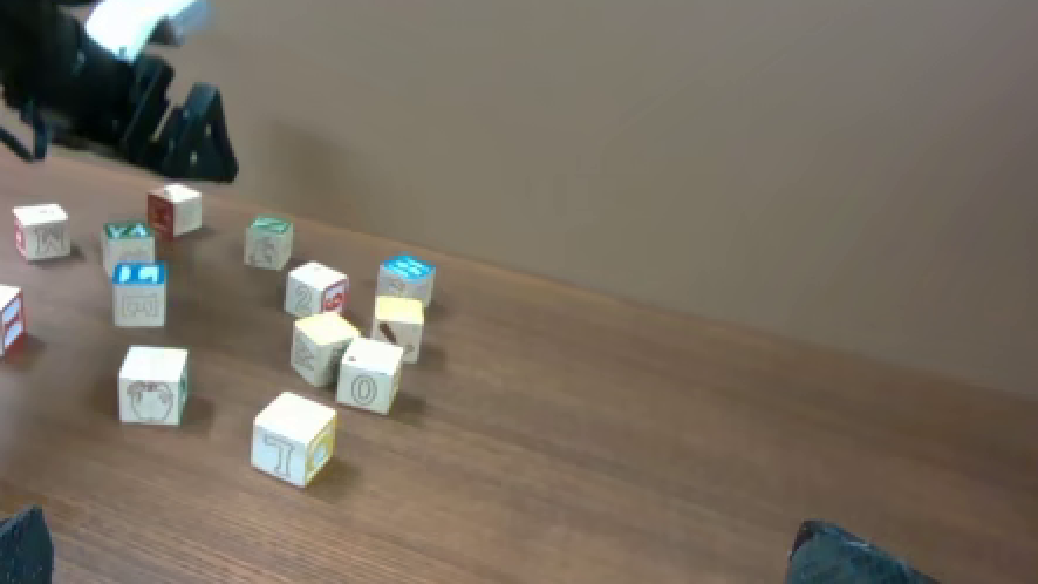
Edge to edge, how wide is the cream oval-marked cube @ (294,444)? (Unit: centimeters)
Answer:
about 4.0 centimetres
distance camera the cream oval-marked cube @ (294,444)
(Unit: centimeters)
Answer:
about 35.6 centimetres
